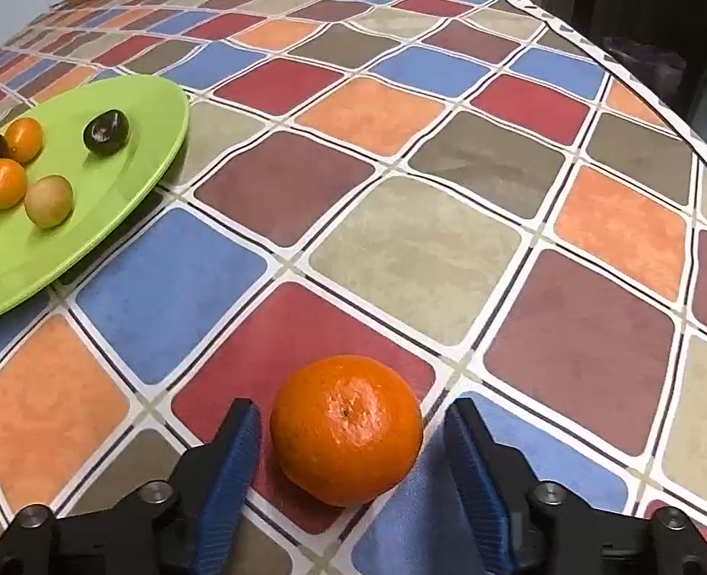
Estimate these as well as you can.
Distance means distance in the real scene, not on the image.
The spot at (173, 245) and the spot at (424, 476) are 140 millimeters apart.
Along the camera's viewing axis, the spot at (424, 476) is 123 millimeters out.
The actual distance between the spot at (577, 72) and the spot at (680, 324) is close to 232 millimeters.
The spot at (159, 509) is at a depth of 69 millimeters.
The spot at (680, 324) lies at roughly 148 millimeters from the camera.
The picture puts the spot at (39, 260) at a depth of 166 millimeters.
The range offset of the spot at (173, 245) beyond the spot at (153, 508) is 115 millimeters.
